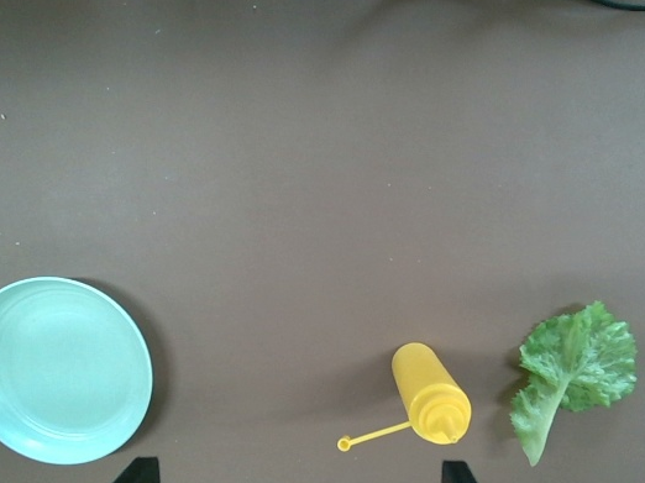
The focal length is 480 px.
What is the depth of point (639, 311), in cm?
49.4
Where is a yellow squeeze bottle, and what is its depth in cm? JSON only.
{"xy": [436, 403], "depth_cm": 36.1}
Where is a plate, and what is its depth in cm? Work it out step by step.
Pixel: (57, 368)
Edge pixels: (56, 278), (56, 463)
Span in the image = 463 - 278 = 185 px
Physical span ≈ 20.1 cm
Distance from the camera = focal length × physical span / span in the image = 480 × 20.1 / 185 = 52.2 cm
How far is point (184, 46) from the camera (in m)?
0.465
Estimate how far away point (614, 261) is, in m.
0.487
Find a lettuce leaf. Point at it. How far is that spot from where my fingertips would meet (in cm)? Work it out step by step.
Where the fingertips would meet: at (305, 471), depth ≈ 16.4 cm
Lettuce leaf: at (576, 356), depth ≈ 48.1 cm
Ahead = object depth - fingertip depth = 48.1 - 16.4 = 31.7 cm
Right of the fingertips ≈ 25.3 cm
Down from the fingertips ≈ 0.0 cm
Total distance = √(ahead² + right² + down²) = √(31.7² + 25.3² + 0.0²) = 40.6 cm
